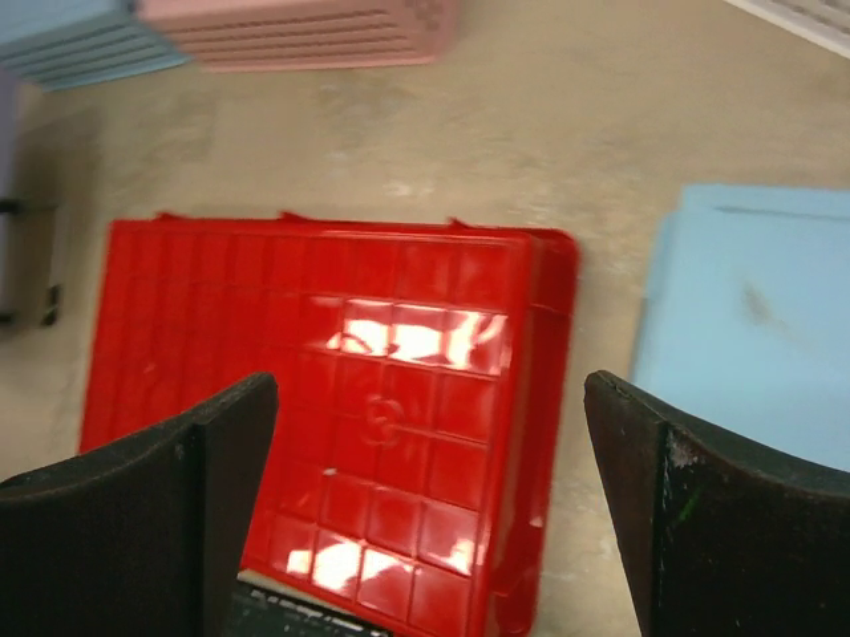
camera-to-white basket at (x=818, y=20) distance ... 31.7 centimetres
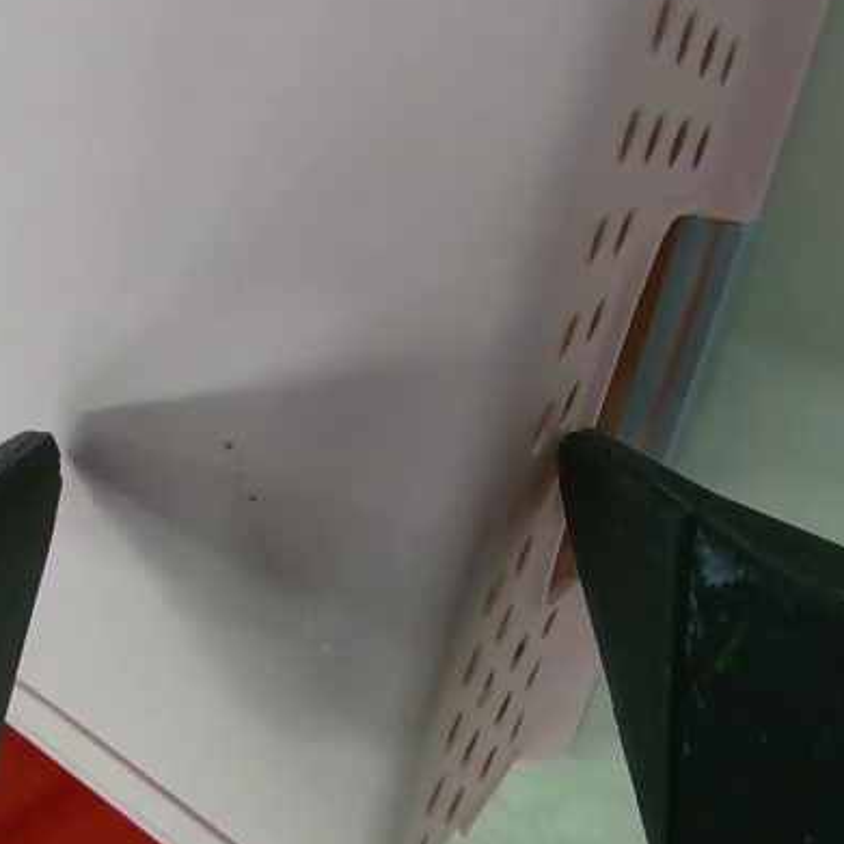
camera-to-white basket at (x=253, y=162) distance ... 12.0 centimetres
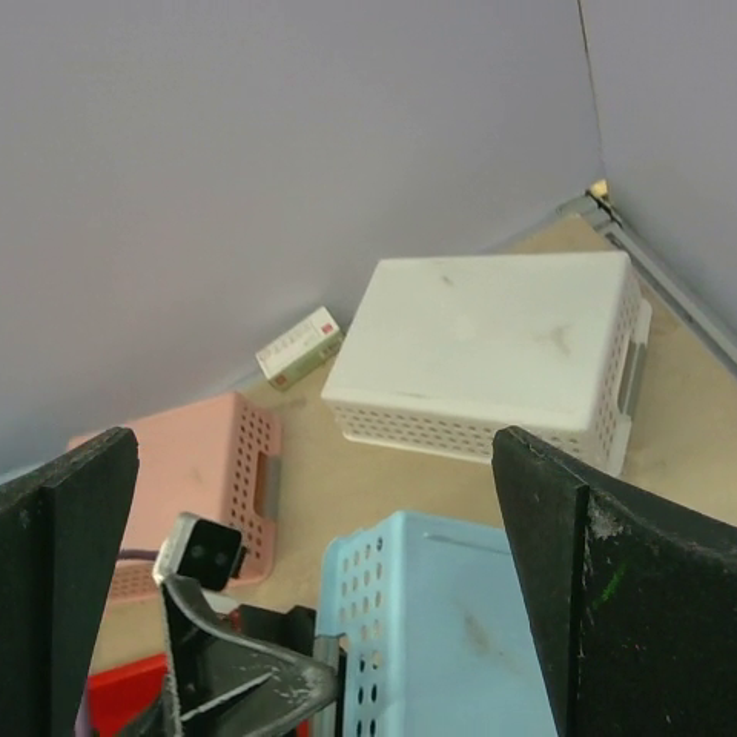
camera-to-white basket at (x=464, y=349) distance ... 57.4 centimetres
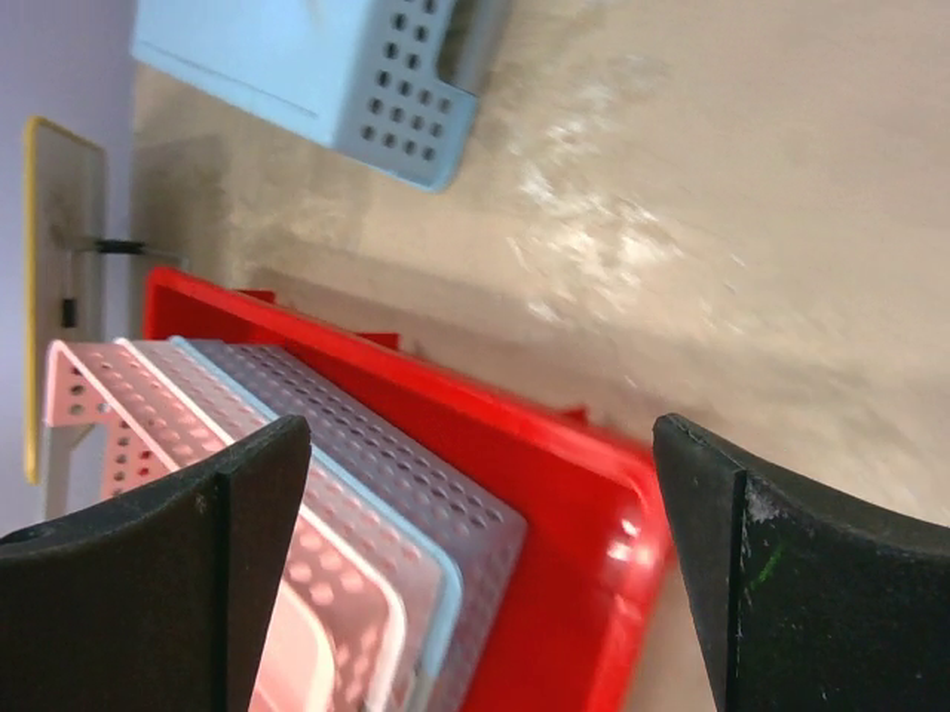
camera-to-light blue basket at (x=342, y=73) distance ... 29.6 centimetres
